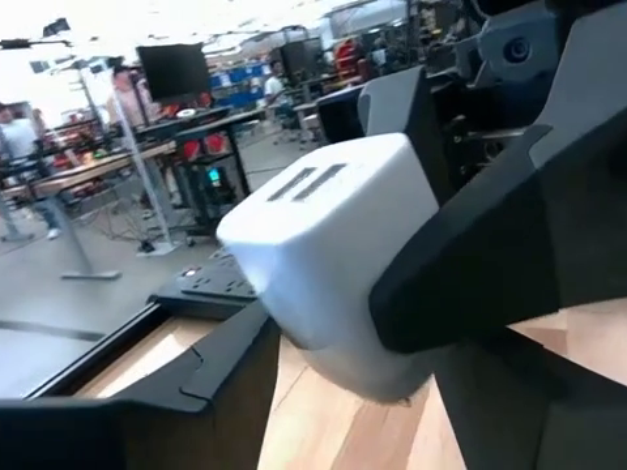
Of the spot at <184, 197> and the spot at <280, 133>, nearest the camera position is the spot at <184, 197>.
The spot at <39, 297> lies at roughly 322.9 centimetres from the camera.
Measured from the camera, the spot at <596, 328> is 31.8 centimetres away.
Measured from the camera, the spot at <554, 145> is 6.7 centimetres away.
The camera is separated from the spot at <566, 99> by 7.8 centimetres.
